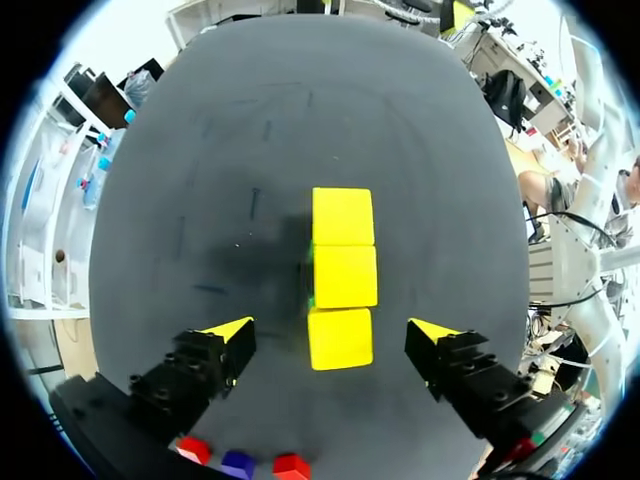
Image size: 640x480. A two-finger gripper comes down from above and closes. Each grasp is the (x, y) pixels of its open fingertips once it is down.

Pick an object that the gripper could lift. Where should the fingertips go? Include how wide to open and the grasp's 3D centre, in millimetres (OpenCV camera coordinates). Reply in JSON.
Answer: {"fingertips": [[295, 278], [380, 279]], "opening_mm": 54, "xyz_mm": [6, 22, 129]}

